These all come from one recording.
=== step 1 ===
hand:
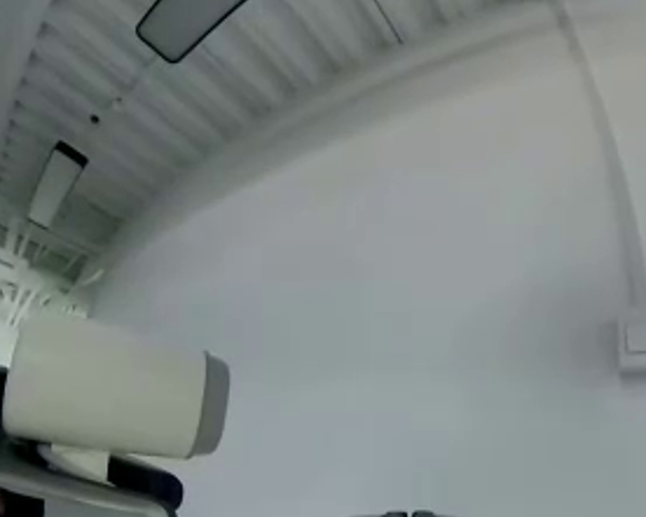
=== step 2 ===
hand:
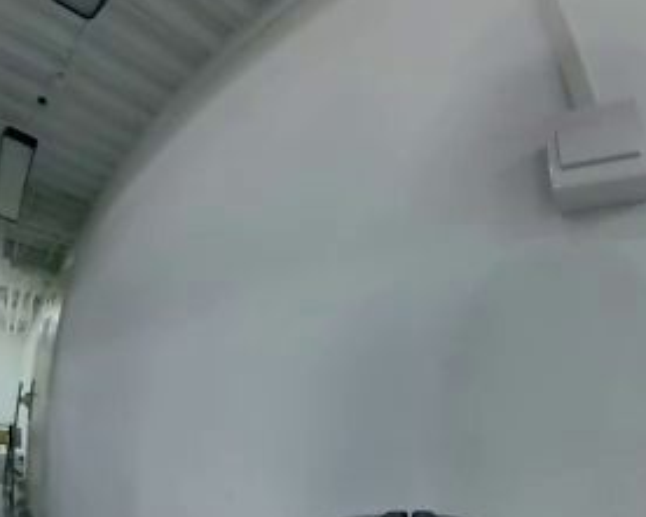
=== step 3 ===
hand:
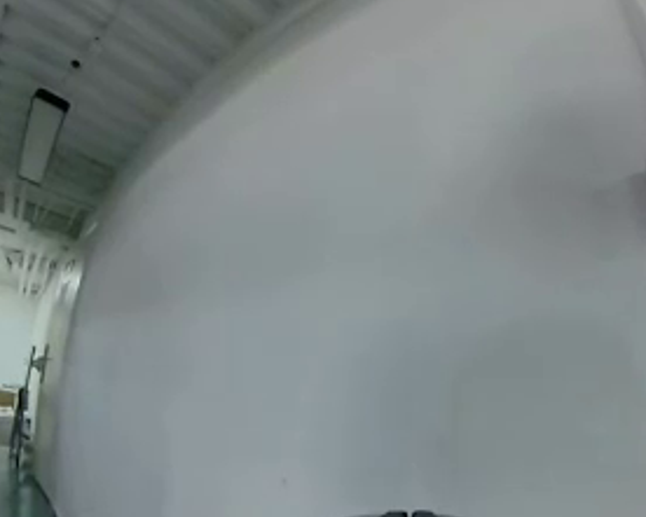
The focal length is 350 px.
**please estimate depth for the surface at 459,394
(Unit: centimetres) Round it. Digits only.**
33

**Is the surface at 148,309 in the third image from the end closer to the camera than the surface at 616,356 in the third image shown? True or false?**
False

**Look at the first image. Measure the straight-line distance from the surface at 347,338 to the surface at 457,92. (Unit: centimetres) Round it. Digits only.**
71

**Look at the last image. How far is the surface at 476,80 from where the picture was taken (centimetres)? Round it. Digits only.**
50

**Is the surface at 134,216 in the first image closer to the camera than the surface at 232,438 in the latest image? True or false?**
False

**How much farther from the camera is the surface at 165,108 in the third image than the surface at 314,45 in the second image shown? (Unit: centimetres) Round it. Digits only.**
144

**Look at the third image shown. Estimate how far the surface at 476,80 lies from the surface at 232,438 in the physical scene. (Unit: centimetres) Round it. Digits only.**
71

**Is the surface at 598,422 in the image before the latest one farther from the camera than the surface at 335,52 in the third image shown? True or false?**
False

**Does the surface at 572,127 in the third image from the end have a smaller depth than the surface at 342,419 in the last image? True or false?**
False

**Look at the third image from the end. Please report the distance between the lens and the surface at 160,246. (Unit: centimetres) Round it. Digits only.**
189

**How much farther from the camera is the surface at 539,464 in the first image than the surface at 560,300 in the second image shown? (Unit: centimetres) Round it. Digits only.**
10

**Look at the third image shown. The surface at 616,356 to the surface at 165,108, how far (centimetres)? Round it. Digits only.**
258

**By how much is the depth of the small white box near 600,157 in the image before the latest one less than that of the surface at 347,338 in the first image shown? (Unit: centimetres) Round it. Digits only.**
47

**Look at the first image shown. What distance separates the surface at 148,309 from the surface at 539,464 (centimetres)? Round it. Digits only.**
163

